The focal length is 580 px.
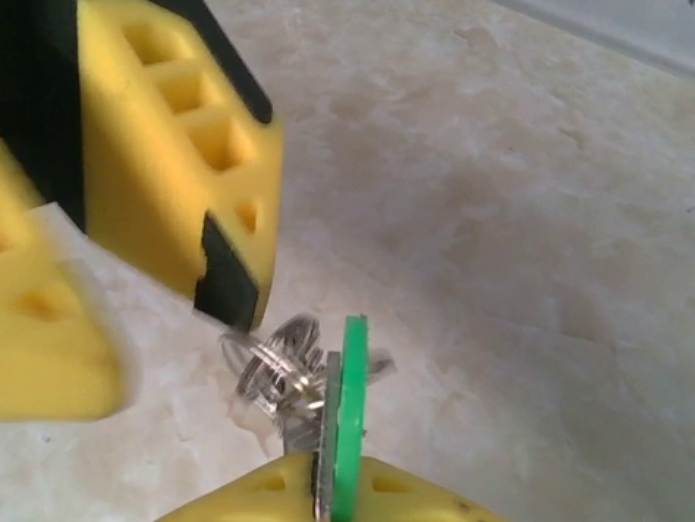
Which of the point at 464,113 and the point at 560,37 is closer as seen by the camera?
the point at 464,113

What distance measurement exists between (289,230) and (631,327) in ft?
0.748

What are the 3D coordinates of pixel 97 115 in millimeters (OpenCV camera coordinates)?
(-49, -28, 111)

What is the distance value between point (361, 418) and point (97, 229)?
93mm

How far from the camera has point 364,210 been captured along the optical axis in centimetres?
41.8

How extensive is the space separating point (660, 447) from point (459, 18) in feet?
1.382

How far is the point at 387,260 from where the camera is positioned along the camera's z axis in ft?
1.276

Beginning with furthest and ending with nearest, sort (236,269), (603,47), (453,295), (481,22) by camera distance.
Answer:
(481,22) > (603,47) > (453,295) > (236,269)

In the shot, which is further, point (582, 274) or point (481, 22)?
point (481, 22)

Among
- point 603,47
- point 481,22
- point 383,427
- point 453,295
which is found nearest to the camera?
point 383,427

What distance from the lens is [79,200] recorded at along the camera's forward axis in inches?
5.19

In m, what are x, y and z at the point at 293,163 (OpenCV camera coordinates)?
(-0.042, -0.076, 0.454)

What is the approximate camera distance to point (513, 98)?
18.84 inches

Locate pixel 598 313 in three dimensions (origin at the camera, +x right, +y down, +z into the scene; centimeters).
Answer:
(15.2, 3.2, 35.2)

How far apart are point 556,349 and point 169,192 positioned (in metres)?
0.289

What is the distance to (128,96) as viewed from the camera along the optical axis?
100 millimetres

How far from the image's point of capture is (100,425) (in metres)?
0.331

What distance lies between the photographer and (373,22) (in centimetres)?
56.6

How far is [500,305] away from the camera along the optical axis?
36.0 centimetres

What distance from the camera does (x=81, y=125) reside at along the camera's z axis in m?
0.117

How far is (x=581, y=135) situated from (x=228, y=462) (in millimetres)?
346

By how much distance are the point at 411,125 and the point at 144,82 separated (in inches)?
15.31

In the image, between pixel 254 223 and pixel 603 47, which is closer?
pixel 254 223
